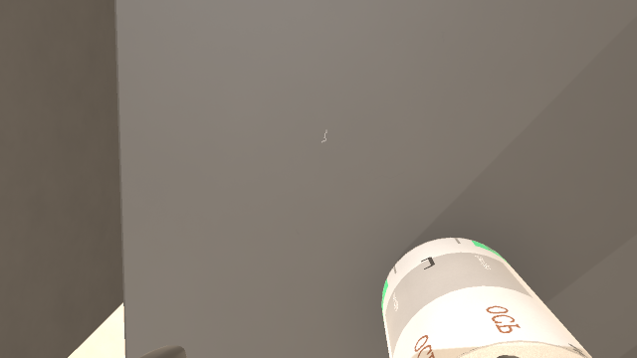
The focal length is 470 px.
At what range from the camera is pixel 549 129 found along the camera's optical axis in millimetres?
238

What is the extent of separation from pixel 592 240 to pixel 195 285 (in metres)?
0.22

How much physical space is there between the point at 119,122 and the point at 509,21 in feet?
0.67

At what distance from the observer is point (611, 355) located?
0.26 meters

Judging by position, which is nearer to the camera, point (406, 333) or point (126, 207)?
point (406, 333)

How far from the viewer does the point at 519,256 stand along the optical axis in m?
0.25

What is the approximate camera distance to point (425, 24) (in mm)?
231

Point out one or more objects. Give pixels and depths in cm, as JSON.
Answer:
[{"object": "can", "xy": [467, 307], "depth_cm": 17.5}]

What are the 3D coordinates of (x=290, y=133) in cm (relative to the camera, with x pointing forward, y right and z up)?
(24.6, -1.5, 2.4)

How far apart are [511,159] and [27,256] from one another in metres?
0.68

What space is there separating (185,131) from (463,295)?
0.16 metres

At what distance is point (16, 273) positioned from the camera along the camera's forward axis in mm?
651

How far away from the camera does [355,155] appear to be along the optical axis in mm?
247

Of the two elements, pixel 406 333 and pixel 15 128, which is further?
pixel 15 128

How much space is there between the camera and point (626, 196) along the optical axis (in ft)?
0.80

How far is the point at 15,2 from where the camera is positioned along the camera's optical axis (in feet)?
2.01

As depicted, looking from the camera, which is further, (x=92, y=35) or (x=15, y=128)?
(x=92, y=35)

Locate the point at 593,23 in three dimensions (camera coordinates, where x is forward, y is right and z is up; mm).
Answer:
(227, 133, 75)
